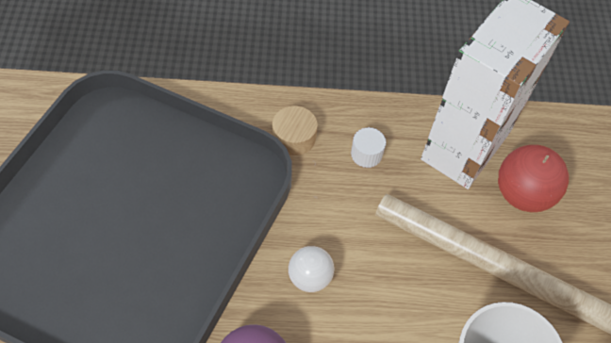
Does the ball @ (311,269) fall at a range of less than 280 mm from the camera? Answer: no
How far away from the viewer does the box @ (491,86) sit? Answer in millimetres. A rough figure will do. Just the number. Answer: 584
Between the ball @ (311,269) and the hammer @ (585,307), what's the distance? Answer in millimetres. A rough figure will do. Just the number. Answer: 259
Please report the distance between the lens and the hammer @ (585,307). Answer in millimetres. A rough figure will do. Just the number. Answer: 624
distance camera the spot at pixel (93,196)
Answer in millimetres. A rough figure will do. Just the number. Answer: 688
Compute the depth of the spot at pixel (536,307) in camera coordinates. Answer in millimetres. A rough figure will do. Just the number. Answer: 648
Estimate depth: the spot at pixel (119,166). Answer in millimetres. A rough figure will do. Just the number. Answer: 707
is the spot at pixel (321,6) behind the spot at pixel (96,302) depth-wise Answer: yes
